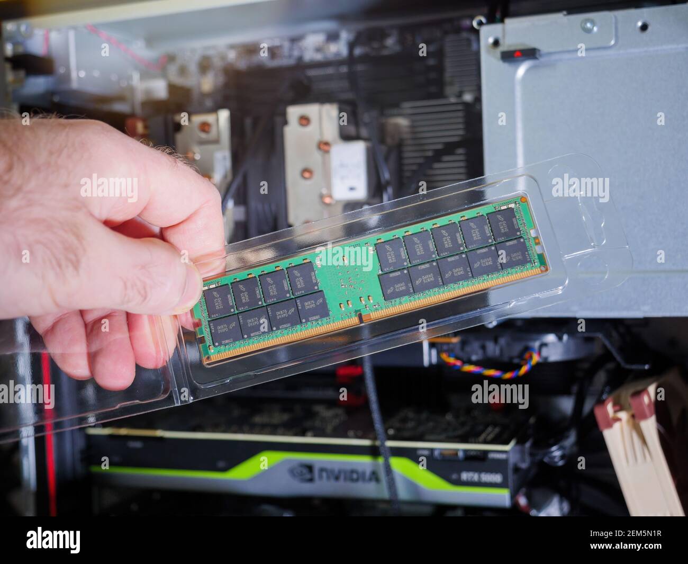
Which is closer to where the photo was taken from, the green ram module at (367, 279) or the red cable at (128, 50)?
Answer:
green ram module
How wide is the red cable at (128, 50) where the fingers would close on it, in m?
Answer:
0.003
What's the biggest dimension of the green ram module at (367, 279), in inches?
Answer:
5.7
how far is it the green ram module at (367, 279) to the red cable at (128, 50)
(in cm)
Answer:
21.4
